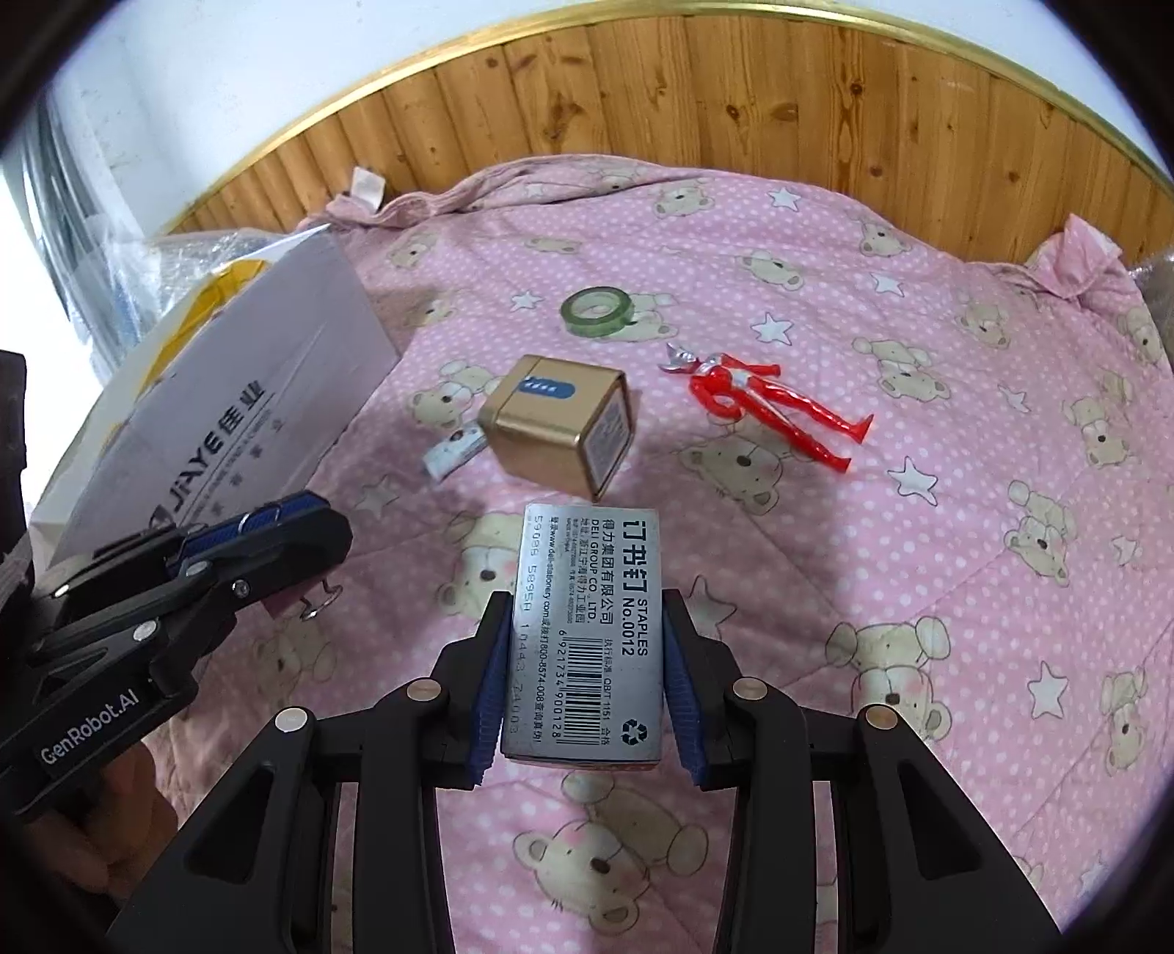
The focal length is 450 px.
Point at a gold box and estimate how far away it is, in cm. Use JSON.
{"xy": [556, 422], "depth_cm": 18.0}
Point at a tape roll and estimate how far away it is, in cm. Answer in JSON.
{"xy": [593, 312], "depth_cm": 28.7}
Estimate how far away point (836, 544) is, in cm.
17.2
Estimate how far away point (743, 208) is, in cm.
30.8
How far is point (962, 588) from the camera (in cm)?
14.3
